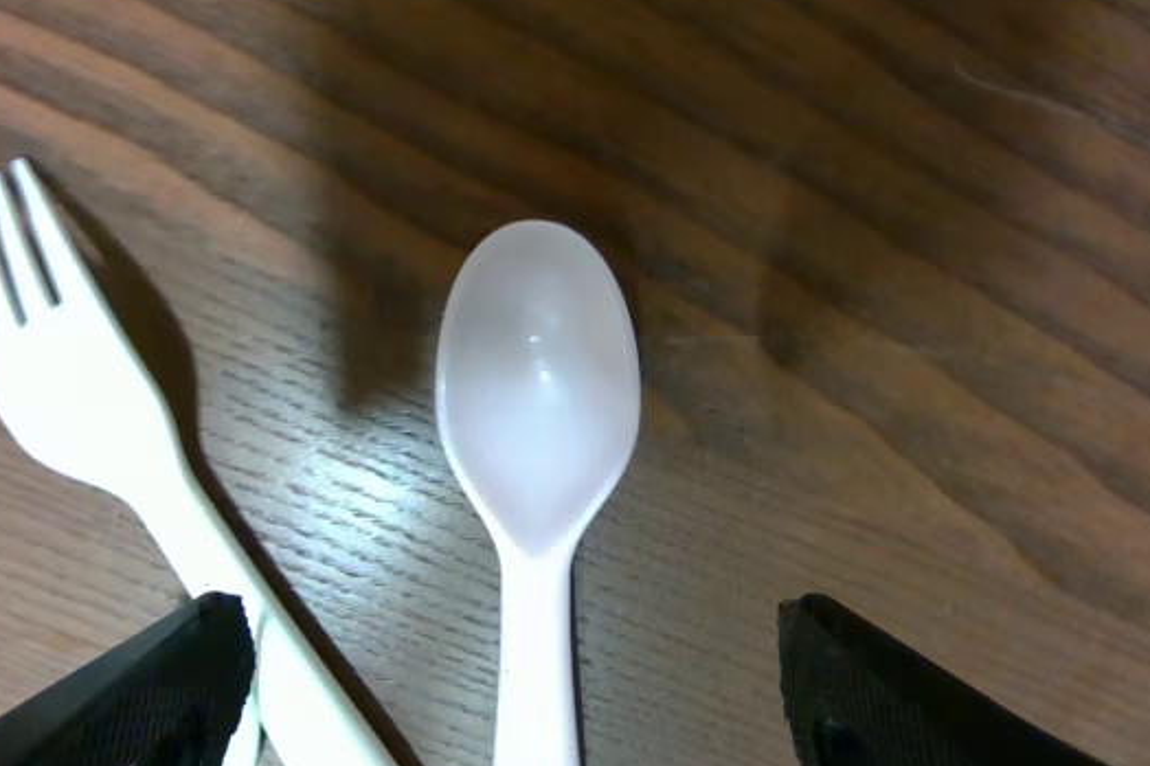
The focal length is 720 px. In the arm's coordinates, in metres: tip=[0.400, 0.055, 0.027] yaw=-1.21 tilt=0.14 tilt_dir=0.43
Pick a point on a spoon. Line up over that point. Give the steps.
Spoon: at (534, 361)
Spot straight below the gripper: (499, 516)
Gap right in the picture ≈ 0.006 m
Gap up in the picture ≈ 0.029 m
Picture right, in the arm's axes = (cos(yaw), sin(yaw)) = (cos(-1.21), sin(-1.21)) = (0.353, -0.936)
Picture up, in the arm's axes = (-sin(yaw), cos(yaw)) = (0.936, 0.353)
Move = gap right × picture right + gap up × picture up = 0.006 × (0.353, -0.936) + 0.029 × (0.936, 0.353) = (0.029, 0.005) m
Target = tip + move = (0.400, 0.055) + (0.029, 0.005) = (0.429, 0.060) m
Distance to move = √(0.029² + 0.005²) = 0.029 m
Already lined up (within 0.02 m)? 0.029 ≥ 0.02, so no
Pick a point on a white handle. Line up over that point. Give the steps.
White handle: at (525, 655)
Spot straight below the gripper: (499, 516)
Gap right in the picture ≈ 0.006 m
Gap up in the picture ≈ -0.032 m
Picture right, in the arm's axes = (cos(yaw), sin(yaw)) = (cos(-1.21), sin(-1.21)) = (0.353, -0.936)
Picture up, in the arm's axes = (-sin(yaw), cos(yaw)) = (0.936, 0.353)
Move = gap right × picture right + gap up × picture up = 0.006 × (0.353, -0.936) + (-0.032) × (0.936, 0.353) = (-0.028, -0.017) m
Target = tip + move = (0.400, 0.055) + (-0.028, -0.017) = (0.372, 0.038) m
Distance to move = √((-0.028)² + (-0.017)²) = 0.033 m
Already lined up (within 0.02 m)? 0.033 ≥ 0.02, so no
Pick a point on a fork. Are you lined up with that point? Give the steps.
Fork: at (66, 380)
Spot straight below the gripper: (499, 516)
Gap right in the picture ≈ -0.073 m
Gap up in the picture ≈ 0.023 m
Picture right, in the arm's axes = (cos(yaw), sin(yaw)) = (cos(-1.21), sin(-1.21)) = (0.353, -0.936)
Picture up, in the arm's axes = (-sin(yaw), cos(yaw)) = (0.936, 0.353)
Move = gap right × picture right + gap up × picture up = -0.073 × (0.353, -0.936) + 0.023 × (0.936, 0.353) = (-0.004, 0.076) m
Target = tip + move = (0.400, 0.055) + (-0.004, 0.076) = (0.396, 0.131) m
Distance to move = √((-0.004)² + 0.076²) = 0.076 m
Lined up (within 0.02 m)? 0.076 ≥ 0.02, so no
